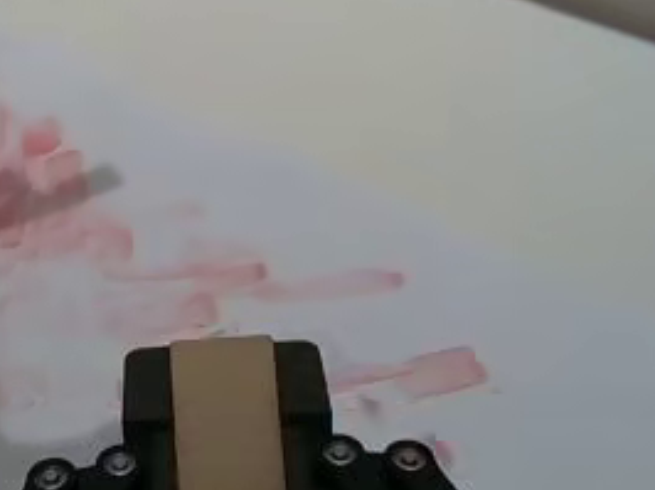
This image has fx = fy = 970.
**Question:** Can you tell if the surface at (515, 259) is closer to the camera than the surface at (498, 55)? Answer yes or no.
**Answer:** yes

**Question:** What's the camera depth reading for the surface at (116, 198)?
**Answer:** about 29.4 cm

**Question:** the depth at the surface at (515, 16)?
**Answer:** about 35.9 cm

**Question:** Please report the distance between the lens and the surface at (540, 173).
**Answer:** about 30.9 cm

**Question:** Report the depth value at the surface at (619, 375).
**Answer:** about 26.8 cm

**Question:** What distance separates the surface at (40, 368) from the camera?
**Answer:** about 26.2 cm

**Question:** Distance of the surface at (40, 368) relative to the surface at (498, 55)?
**Answer:** about 18.8 cm

